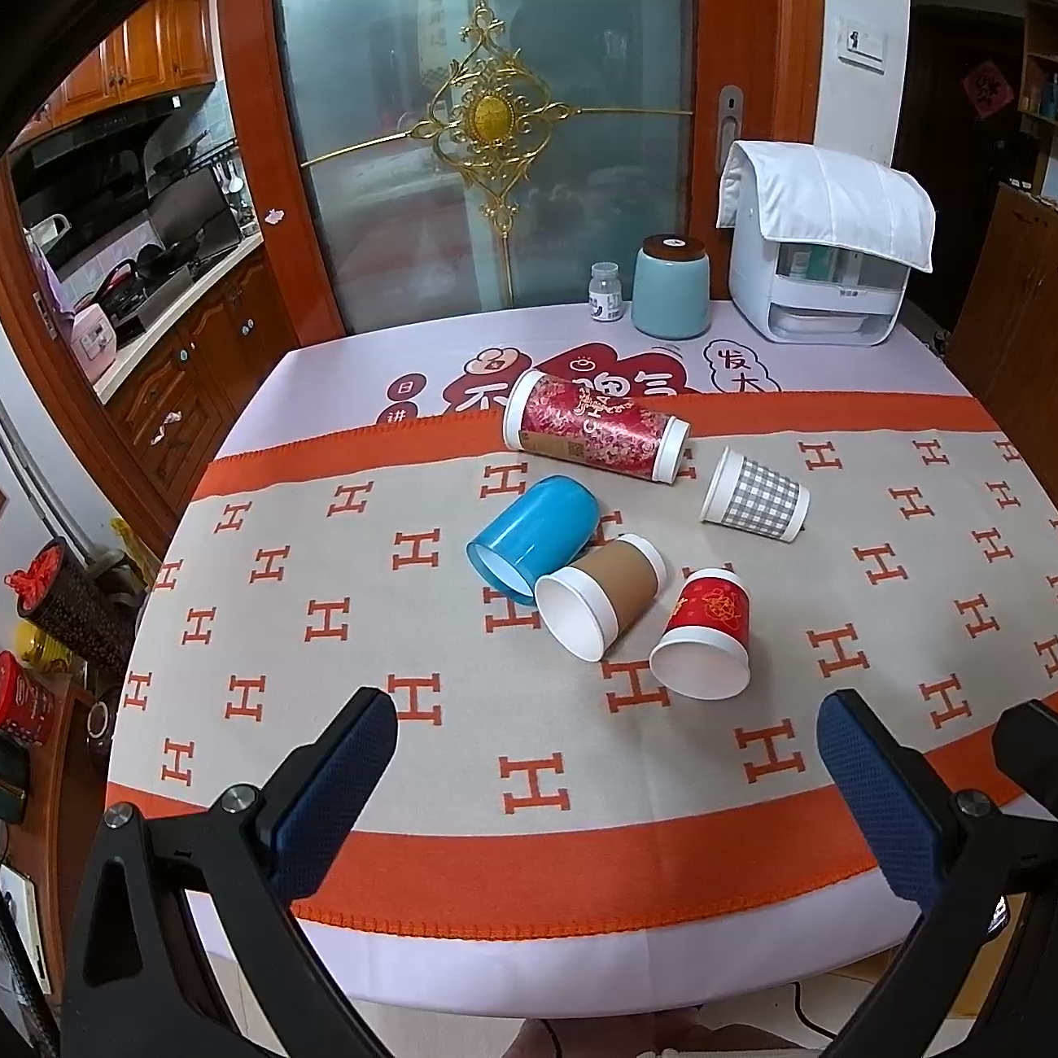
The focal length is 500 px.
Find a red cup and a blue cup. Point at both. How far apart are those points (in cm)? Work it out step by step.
Red cup: at (552, 417), depth ≈ 45.0 cm
Blue cup: at (543, 531), depth ≈ 38.4 cm
Difference across the image ≈ 10.9 cm
Depth difference = 45.0 − 38.4 = 6.6 cm
Total distance = √(difference across the image² + depth difference²) = √(10.9² + 6.6²) = 12.7 cm
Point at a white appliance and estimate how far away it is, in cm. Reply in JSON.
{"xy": [841, 218], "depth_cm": 47.3}
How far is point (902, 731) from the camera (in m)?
0.328
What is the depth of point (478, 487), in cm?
48.8
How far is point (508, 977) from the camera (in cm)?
23.4
